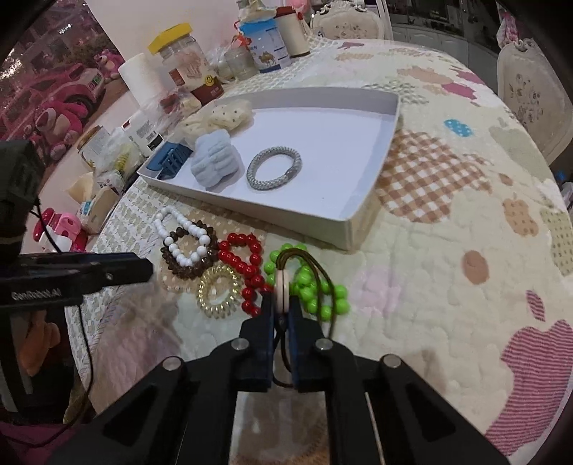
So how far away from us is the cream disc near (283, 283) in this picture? 0.122 m
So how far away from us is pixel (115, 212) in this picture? 0.314 m
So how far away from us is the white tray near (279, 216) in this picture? 0.157 m
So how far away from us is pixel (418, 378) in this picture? 0.053 m
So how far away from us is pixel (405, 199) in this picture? 0.153 m
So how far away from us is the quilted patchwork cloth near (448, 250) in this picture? 0.121 m
